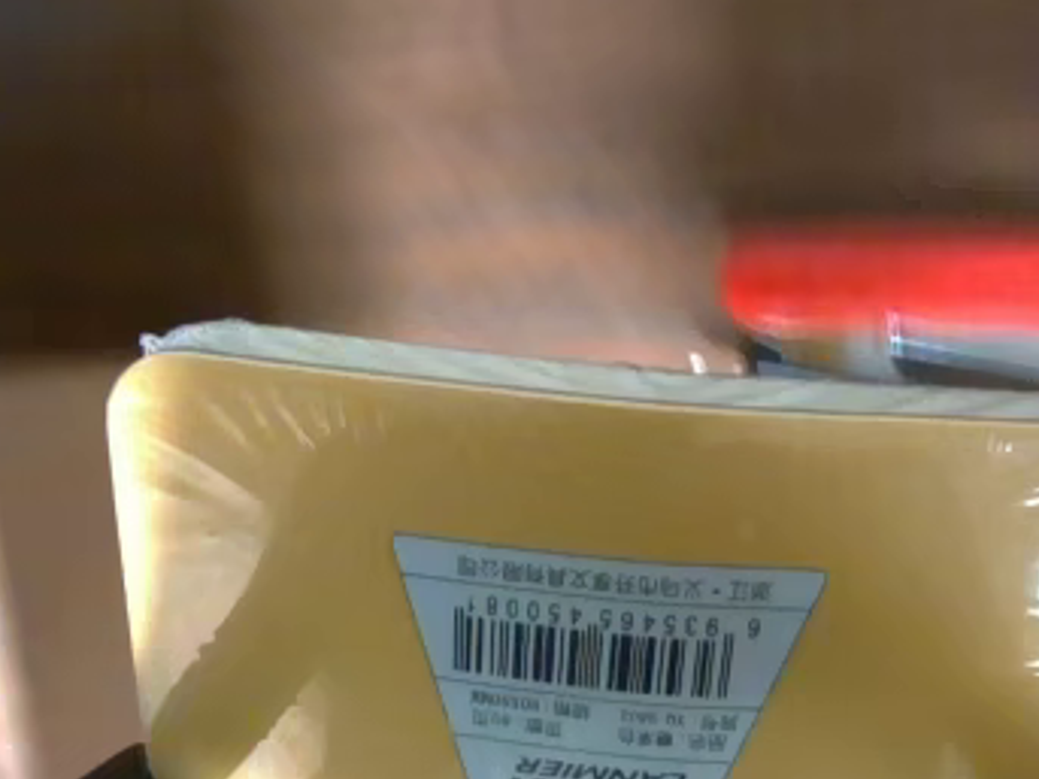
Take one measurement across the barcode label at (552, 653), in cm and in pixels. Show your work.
Actual size ≈ 2.1 cm
Endpoints: (453, 644), (730, 669)
Size in the image = √((730 − 453)² + (669 − 644)²) = 278 px
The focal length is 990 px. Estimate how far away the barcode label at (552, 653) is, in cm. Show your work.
Distance from the camera = focal length × actual size ÷ size in the image = 990 × 2.1 ÷ 278 = 7.5 cm
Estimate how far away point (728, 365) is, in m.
0.22
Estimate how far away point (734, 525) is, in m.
0.07
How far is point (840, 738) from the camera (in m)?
0.08
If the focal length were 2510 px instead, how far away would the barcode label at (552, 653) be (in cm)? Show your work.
Distance from the camera = focal length × actual size ÷ size in the image = 2510 × 2.1 ÷ 278 = 19.0 cm
